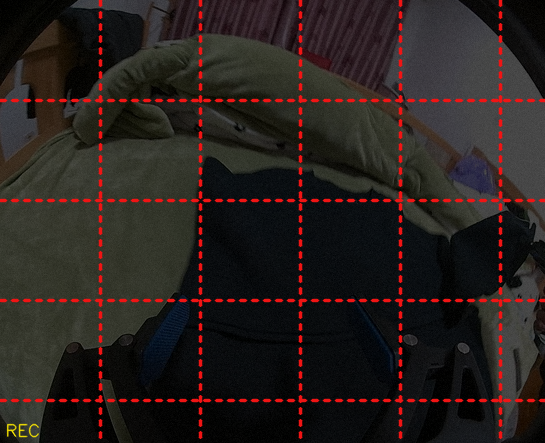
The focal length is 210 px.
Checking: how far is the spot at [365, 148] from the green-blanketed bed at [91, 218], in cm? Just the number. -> 56.0
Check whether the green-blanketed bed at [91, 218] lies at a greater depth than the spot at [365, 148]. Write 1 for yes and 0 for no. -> 0
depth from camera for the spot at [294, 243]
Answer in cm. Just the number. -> 25.5
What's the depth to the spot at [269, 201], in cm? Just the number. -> 31.0
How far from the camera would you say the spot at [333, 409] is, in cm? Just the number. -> 12.5
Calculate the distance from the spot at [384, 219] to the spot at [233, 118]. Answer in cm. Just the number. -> 37.7
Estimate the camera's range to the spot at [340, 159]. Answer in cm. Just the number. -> 48.7
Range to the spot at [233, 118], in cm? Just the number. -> 41.7
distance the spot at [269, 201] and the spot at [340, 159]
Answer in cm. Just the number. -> 27.2
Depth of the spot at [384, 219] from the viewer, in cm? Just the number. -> 38.9
